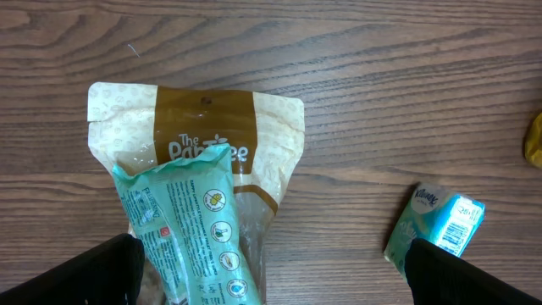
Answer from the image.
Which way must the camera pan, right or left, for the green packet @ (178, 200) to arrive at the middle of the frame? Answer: Left
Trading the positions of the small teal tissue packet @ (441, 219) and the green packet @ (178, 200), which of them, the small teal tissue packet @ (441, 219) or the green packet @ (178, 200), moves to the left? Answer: The small teal tissue packet
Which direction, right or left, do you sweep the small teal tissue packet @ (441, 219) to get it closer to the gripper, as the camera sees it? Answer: Left
